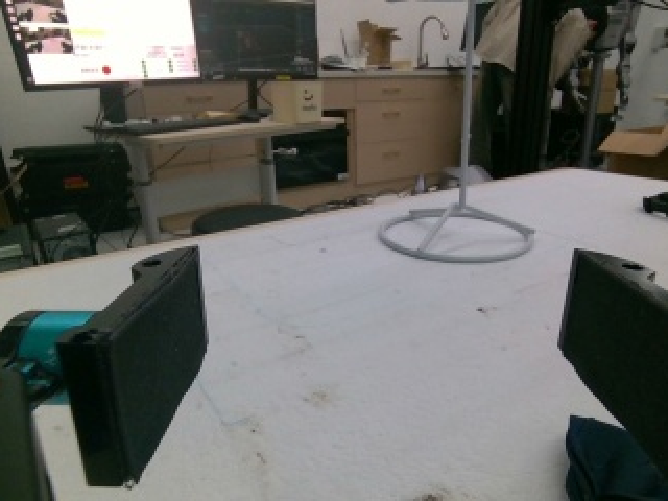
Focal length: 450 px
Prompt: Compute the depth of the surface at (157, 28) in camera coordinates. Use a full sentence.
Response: The depth of the surface at (157, 28) is 5.2 feet.

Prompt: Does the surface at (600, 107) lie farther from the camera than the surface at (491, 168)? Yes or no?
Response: Yes

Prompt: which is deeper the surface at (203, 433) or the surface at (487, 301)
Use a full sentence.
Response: Checking the surface at (203, 433) against the surface at (487, 301), the farther from the camera turns out to be the surface at (487, 301).

